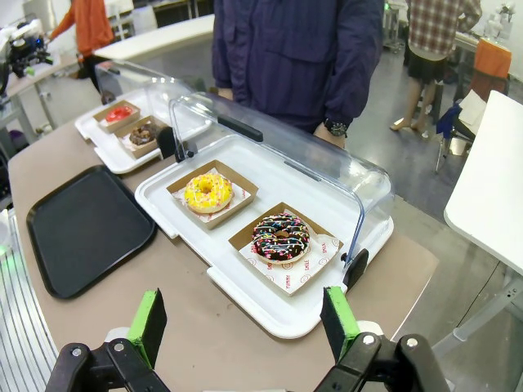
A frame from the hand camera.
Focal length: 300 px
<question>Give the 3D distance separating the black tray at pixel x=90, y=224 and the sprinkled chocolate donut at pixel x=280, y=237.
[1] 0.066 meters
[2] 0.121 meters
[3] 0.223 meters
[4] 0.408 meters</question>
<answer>4</answer>
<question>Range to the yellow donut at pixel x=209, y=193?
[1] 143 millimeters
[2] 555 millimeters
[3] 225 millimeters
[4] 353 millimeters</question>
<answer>2</answer>
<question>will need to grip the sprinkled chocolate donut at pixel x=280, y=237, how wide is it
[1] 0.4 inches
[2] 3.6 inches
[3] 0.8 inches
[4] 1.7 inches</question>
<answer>2</answer>
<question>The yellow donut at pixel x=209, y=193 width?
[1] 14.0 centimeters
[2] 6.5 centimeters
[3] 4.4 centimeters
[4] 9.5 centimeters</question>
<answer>4</answer>
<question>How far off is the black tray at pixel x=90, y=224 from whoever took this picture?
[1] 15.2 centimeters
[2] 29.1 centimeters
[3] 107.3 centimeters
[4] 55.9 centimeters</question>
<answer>4</answer>
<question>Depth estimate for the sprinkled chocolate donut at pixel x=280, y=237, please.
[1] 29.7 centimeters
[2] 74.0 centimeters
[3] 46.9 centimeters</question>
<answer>3</answer>
